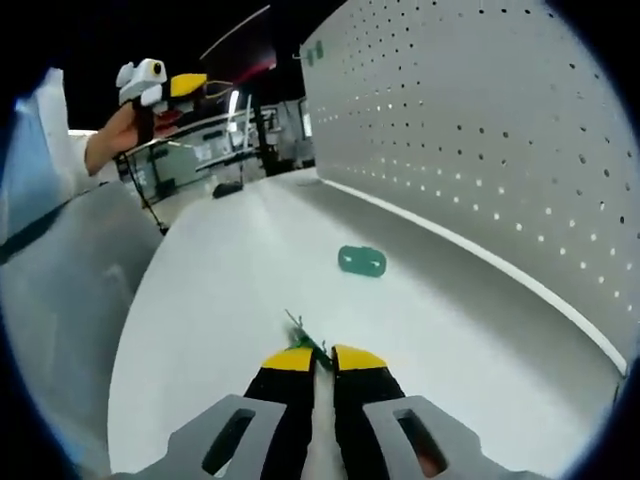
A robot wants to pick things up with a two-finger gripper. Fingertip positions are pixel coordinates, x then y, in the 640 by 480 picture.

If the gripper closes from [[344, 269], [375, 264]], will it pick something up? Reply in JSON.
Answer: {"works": false, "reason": "too_narrow"}

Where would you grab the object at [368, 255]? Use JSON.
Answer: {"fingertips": [[319, 258], [410, 275]]}

